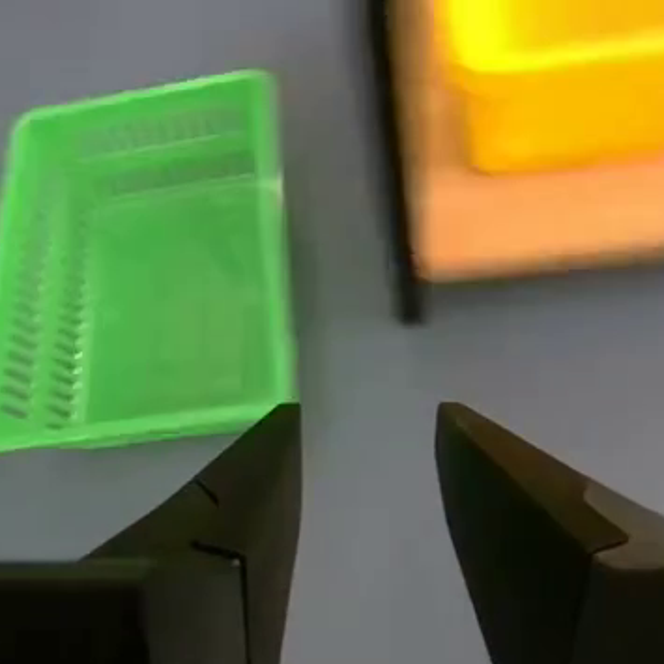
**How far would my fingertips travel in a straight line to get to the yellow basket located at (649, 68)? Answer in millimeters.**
Approximately 154 millimetres.

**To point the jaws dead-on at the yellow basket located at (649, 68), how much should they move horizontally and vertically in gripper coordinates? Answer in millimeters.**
Right: 88 millimetres / up: 68 millimetres.

